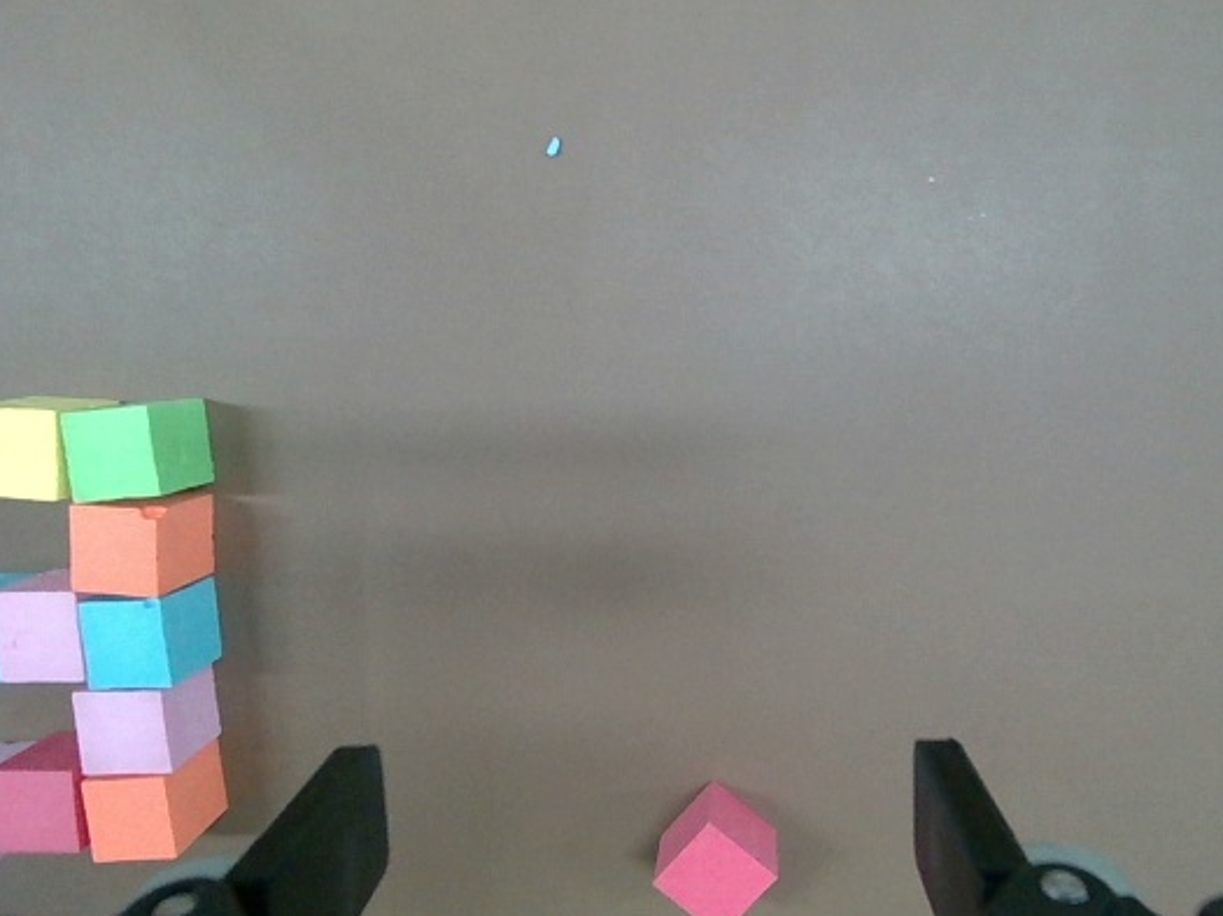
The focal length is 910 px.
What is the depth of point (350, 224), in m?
0.61
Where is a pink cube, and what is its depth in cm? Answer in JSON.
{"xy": [718, 851], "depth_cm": 58.9}
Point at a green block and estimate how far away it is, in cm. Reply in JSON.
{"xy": [138, 451], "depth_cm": 57.3}
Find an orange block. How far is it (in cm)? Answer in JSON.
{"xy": [143, 816], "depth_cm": 60.6}
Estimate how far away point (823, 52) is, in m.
0.58
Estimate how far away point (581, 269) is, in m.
0.61
